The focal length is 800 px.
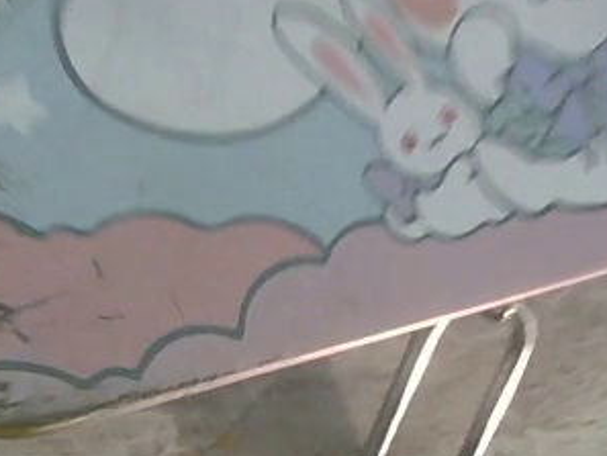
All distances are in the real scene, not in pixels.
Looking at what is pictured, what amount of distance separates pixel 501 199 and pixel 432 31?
0.075 feet

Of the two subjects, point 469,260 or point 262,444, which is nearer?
point 469,260

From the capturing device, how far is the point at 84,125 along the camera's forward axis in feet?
0.285

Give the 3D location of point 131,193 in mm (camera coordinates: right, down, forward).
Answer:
(-18, -3, 88)

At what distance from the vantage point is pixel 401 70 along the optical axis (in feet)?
0.325

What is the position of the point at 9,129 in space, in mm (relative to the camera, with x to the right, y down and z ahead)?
(-29, -10, 85)

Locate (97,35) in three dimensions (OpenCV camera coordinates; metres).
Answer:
(-0.021, -0.020, 0.088)

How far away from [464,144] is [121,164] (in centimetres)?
4.2

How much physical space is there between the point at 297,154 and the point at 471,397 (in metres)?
0.108

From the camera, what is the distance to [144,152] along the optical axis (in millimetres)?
89

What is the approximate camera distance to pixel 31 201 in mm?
85

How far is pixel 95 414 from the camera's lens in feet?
0.278

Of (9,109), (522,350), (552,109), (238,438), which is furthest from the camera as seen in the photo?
(238,438)

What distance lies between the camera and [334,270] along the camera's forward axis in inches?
3.71

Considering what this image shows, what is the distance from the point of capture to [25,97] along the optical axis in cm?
8.5

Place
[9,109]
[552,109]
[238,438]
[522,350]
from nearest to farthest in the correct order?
[9,109]
[552,109]
[522,350]
[238,438]

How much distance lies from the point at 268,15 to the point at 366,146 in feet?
0.061

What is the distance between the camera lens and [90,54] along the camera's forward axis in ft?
0.288

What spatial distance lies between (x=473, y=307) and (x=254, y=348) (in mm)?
29

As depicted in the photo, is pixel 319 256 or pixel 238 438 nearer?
pixel 319 256

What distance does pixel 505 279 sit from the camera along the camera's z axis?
0.333 ft

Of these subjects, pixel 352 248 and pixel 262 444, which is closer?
pixel 352 248
